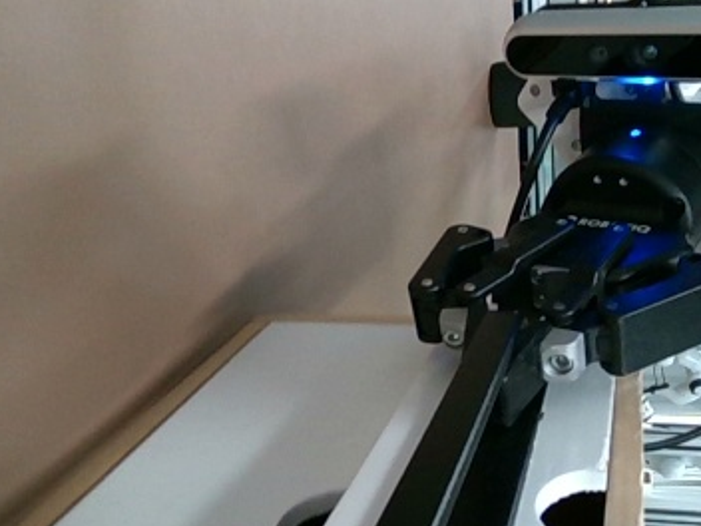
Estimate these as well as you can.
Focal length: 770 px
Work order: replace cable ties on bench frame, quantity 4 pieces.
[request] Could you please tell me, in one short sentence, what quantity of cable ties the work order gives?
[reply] The work order gives a quantity of 4 pieces.
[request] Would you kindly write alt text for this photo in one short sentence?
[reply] A black robotic gripper with blue lights sits above a white surface beside a plain beige wall.
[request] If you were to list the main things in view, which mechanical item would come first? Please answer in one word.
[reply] Gripper
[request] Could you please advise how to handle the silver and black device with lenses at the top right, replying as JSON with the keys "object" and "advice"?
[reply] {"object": "silver and black device with lenses", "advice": "Please avoid touching the lenses, and take care not to pull on any cables."}
[request] Depth estimate for the point at <463, 423>, please.
[reply] 0.193 m
[request] What's the camera's distance to the white panel at <164, 503>?
[reply] 0.285 m
